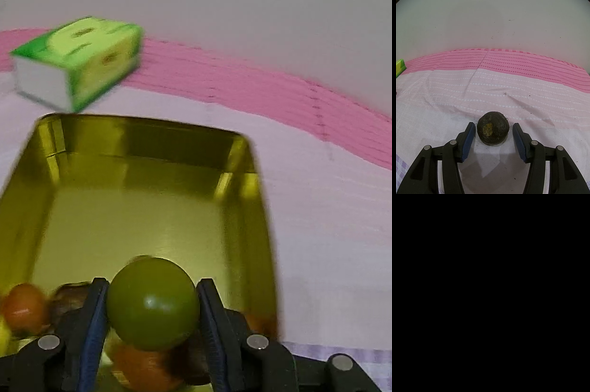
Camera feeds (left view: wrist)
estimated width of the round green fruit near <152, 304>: 33 mm.
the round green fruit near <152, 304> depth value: 95 mm.
